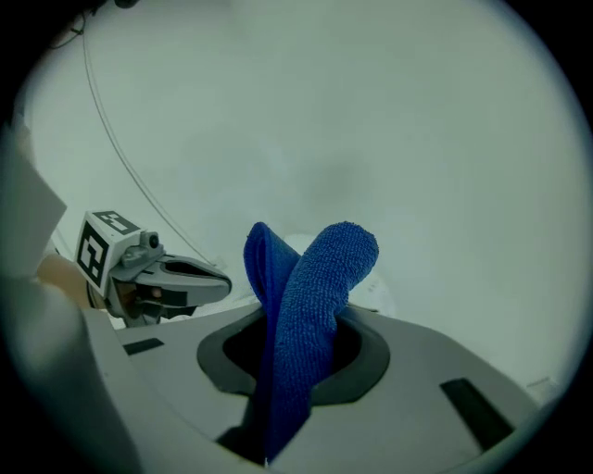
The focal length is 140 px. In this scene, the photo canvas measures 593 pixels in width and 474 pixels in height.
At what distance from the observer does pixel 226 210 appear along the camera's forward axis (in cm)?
68.1

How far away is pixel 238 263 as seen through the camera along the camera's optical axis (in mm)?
805

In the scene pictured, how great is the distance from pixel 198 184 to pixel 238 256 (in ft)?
1.475

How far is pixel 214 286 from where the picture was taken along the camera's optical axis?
0.440 ft

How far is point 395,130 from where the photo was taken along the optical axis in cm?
23.2

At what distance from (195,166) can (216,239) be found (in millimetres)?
387

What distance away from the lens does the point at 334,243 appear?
0.083 m

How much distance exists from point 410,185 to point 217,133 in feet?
2.421

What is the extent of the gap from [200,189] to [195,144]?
0.214m

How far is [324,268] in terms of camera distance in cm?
7.4

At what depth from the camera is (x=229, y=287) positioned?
0.151m

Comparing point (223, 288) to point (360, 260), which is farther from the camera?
point (223, 288)

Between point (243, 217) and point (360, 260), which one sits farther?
point (243, 217)

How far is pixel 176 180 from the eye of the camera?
0.520 metres

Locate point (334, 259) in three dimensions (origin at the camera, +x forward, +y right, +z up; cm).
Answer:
(7.6, 2.2, -1.4)

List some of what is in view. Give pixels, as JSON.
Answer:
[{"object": "cloth", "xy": [307, 315]}]

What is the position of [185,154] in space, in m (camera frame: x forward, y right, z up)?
(0.499, -0.512, 0.375)

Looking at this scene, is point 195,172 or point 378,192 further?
point 195,172
